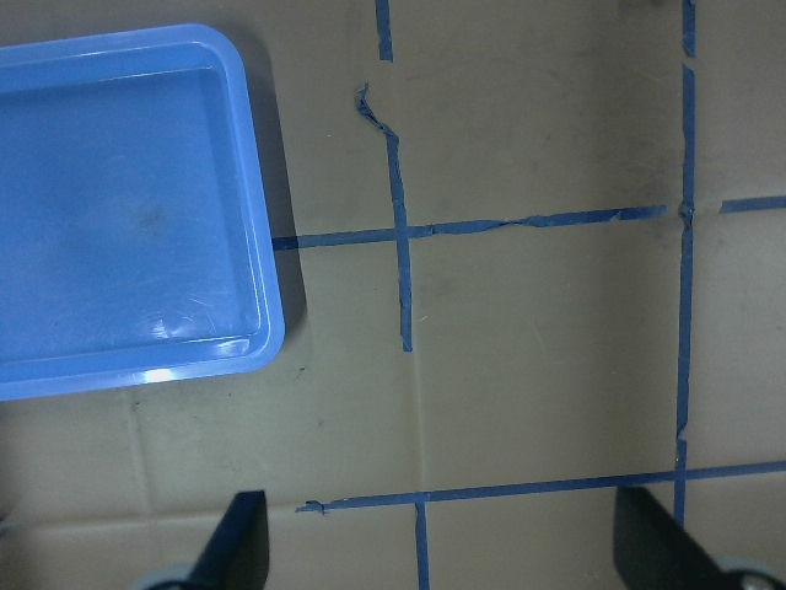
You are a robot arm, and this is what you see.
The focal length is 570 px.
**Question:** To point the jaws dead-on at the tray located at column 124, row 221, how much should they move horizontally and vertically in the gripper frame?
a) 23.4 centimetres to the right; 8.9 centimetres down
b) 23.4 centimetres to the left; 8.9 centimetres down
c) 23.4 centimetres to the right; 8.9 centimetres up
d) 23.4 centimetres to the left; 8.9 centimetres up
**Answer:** d) 23.4 centimetres to the left; 8.9 centimetres up

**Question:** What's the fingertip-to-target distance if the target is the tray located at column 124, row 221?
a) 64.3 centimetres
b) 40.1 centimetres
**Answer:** b) 40.1 centimetres

